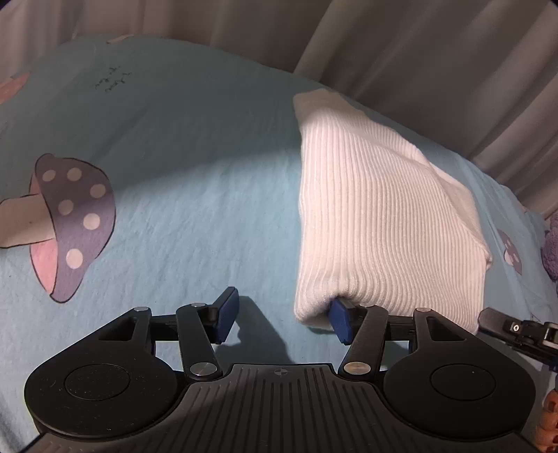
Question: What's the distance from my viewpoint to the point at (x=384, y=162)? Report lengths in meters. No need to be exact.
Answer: From the lens, the point at (x=384, y=162) is about 0.22m away.

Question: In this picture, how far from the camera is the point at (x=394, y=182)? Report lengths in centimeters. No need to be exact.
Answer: The point at (x=394, y=182) lies at roughly 20cm from the camera.

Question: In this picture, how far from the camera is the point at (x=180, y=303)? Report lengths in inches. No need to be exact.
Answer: The estimated depth of the point at (x=180, y=303) from the camera is 6in.

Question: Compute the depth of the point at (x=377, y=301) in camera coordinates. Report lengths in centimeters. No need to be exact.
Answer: The estimated depth of the point at (x=377, y=301) from the camera is 16cm.

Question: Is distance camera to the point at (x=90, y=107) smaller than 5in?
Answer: No.

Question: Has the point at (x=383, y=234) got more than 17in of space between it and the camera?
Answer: No.

